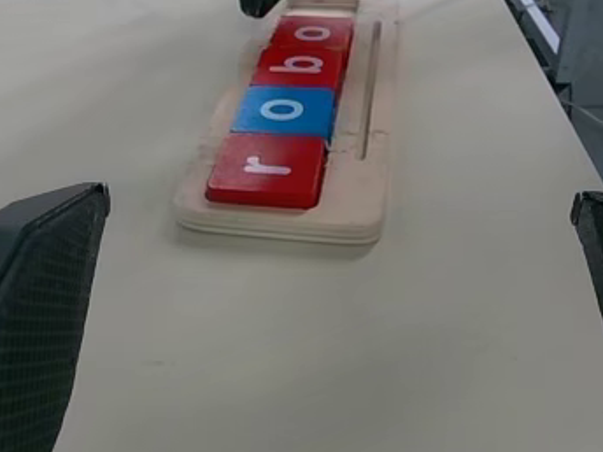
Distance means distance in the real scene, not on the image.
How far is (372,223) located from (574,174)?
72 millimetres

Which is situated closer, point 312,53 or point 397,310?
point 397,310

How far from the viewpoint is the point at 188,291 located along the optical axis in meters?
0.175

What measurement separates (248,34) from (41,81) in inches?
3.40

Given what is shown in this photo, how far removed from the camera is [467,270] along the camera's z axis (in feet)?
0.583

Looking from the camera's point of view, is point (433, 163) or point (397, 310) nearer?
point (397, 310)

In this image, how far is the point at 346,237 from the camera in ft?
0.601

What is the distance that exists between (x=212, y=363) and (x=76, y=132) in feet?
0.383

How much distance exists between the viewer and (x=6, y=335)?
2.64 inches

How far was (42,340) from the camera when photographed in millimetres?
76

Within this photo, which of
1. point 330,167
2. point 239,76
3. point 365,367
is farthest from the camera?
point 239,76

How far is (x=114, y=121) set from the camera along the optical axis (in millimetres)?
239

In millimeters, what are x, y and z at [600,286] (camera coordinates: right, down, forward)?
(42, 8, 98)

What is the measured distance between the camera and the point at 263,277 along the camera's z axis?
0.178m

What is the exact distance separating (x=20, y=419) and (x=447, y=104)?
0.202 metres

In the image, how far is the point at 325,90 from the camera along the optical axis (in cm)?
23.2

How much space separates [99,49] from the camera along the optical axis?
28.0 cm

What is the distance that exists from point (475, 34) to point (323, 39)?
0.233 ft

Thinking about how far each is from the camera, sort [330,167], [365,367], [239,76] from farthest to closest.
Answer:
[239,76] > [330,167] > [365,367]

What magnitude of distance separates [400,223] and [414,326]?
39 mm

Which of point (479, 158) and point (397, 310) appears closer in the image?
point (397, 310)

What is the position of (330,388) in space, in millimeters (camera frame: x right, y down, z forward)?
(6, 34, 149)

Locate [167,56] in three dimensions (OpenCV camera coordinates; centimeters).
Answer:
(-5.5, -6.9, 27.4)
